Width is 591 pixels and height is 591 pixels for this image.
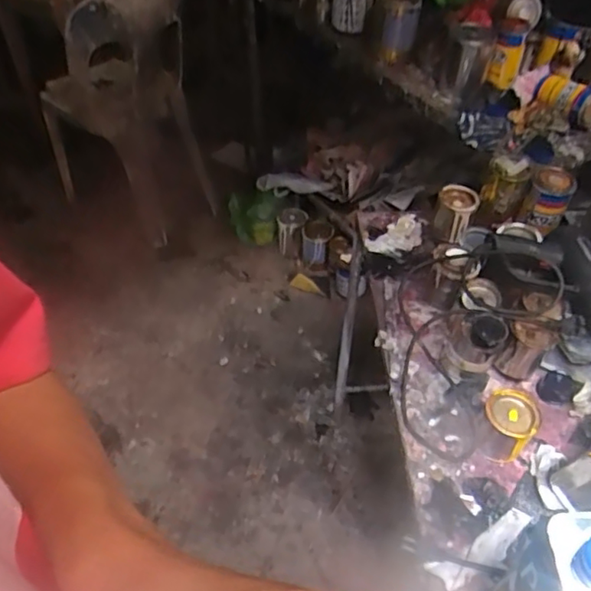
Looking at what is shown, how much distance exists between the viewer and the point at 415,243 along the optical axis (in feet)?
3.525

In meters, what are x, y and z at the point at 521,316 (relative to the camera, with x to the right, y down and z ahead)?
(0.328, 0.032, 0.828)

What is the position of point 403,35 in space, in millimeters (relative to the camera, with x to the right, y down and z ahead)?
(279, -647, 1575)

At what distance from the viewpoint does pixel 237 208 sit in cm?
232.6

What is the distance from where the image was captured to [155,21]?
197.5cm

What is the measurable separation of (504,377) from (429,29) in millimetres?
981

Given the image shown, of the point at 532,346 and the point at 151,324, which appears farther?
the point at 151,324

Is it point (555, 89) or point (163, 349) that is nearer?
point (555, 89)

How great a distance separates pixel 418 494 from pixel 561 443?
0.224 meters

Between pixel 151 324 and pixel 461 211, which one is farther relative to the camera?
pixel 151 324

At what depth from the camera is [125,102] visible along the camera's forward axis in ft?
6.714

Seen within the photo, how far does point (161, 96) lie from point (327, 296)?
3.059 ft

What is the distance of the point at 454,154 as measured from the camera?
192.4cm

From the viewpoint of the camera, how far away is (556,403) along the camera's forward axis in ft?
2.661

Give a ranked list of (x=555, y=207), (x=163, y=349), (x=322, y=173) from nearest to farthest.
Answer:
1. (x=555, y=207)
2. (x=163, y=349)
3. (x=322, y=173)

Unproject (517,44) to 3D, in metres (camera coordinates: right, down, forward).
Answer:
(0.506, -0.558, 1.389)

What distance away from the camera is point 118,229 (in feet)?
7.971

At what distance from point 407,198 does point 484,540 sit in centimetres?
141.2

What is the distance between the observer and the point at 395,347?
89.1 centimetres

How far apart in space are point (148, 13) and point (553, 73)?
3.972 ft

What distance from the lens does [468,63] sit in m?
1.445

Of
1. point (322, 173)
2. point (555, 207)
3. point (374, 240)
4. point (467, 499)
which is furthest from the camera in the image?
point (322, 173)

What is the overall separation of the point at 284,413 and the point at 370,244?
734 millimetres
